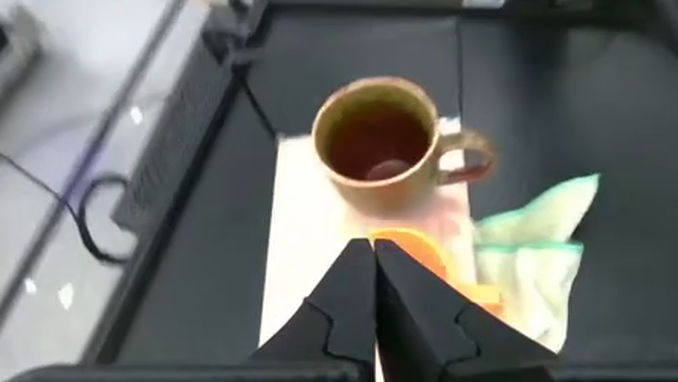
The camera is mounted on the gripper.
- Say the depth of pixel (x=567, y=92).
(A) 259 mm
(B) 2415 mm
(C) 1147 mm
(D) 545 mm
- (D)
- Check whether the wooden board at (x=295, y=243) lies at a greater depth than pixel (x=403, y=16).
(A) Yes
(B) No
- (B)
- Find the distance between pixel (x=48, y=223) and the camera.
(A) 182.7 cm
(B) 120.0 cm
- (A)
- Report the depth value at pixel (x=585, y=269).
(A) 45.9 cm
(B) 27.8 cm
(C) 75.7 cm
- (A)
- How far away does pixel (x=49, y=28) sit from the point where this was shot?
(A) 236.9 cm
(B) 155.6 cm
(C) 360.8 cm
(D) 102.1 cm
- (A)
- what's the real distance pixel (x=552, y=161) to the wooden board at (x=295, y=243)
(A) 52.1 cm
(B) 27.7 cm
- (B)
